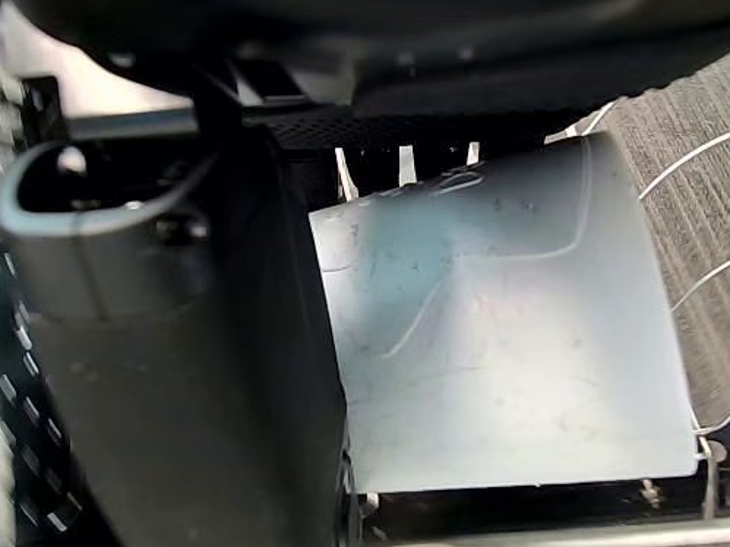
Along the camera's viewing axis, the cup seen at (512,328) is 3.2 in out.
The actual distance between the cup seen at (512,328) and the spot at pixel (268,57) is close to 2.4 in.
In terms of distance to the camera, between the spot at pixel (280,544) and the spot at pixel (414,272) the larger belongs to the spot at pixel (414,272).
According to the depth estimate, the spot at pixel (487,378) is 3.2 in from the camera.
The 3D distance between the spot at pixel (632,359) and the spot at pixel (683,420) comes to 0.6 in.
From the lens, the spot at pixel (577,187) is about 3.1 in away.
